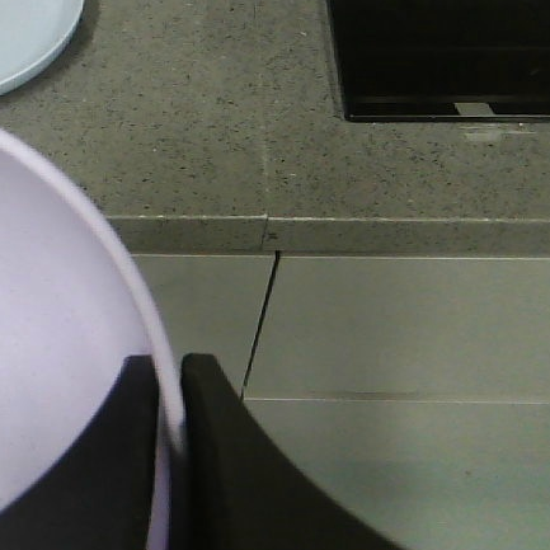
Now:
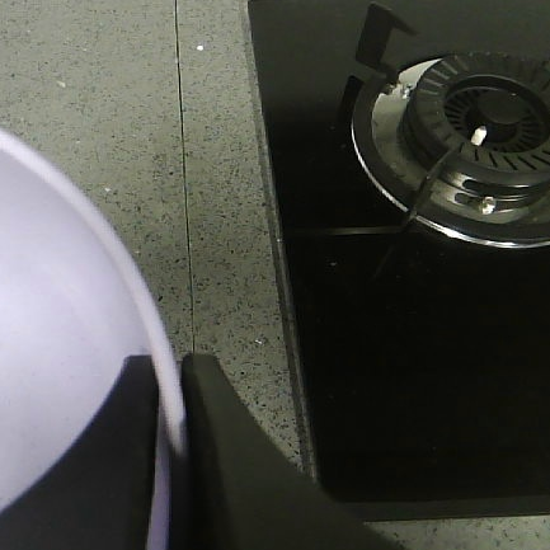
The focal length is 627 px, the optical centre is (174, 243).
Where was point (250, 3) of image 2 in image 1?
out of view
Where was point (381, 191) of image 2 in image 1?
out of view
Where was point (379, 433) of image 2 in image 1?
[372, 69]
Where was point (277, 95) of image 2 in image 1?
out of view
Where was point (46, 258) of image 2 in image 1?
moved
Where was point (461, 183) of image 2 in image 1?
out of view
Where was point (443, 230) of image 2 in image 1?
out of view
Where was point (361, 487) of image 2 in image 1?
[358, 94]
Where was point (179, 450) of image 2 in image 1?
on the gripper
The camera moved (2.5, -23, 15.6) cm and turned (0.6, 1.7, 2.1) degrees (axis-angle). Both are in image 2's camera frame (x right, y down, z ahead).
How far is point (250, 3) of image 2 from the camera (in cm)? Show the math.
Match in image 1: out of view, so can't triangulate
Estimated depth ≈ 53.2 cm
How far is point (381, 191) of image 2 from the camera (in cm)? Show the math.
Match in image 1: out of view, so can't triangulate
Estimated depth ≈ 40.7 cm
